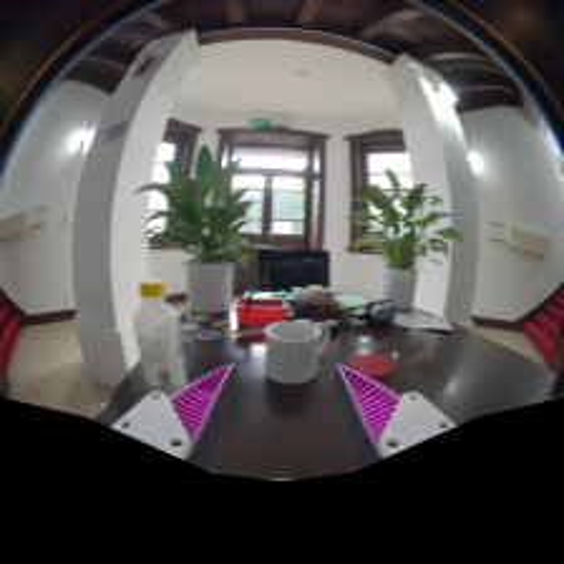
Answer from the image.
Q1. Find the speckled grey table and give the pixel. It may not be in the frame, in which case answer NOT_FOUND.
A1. NOT_FOUND

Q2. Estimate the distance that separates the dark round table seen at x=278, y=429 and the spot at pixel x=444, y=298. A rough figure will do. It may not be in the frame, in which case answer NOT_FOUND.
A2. 5ft

